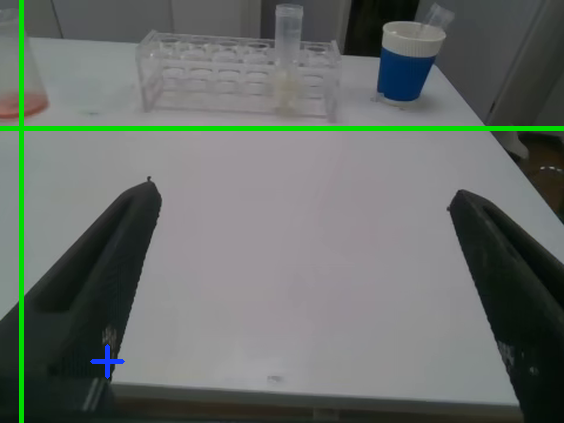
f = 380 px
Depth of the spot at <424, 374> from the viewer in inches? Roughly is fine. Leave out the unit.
9
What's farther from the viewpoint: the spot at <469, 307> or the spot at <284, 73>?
spot at <284, 73>
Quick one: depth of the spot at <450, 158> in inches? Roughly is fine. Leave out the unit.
17
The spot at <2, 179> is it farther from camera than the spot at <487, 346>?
yes
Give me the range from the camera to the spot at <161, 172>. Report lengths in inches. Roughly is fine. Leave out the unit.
15
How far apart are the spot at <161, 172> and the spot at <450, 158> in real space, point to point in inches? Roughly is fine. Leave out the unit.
12
